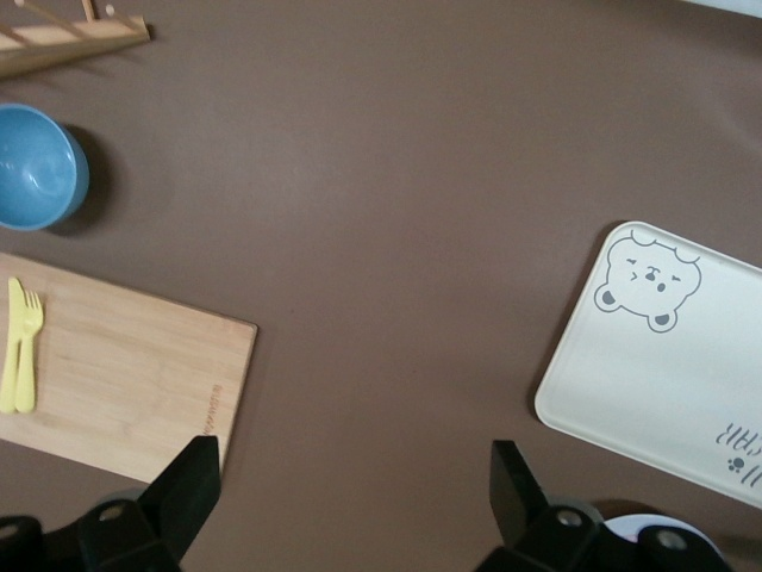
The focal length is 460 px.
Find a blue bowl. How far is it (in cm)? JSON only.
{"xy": [43, 163], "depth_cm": 54.4}
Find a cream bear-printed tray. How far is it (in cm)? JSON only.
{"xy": [651, 378], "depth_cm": 56.0}
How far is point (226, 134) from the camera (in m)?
0.548
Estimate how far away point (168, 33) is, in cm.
53.6
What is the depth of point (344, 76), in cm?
53.5
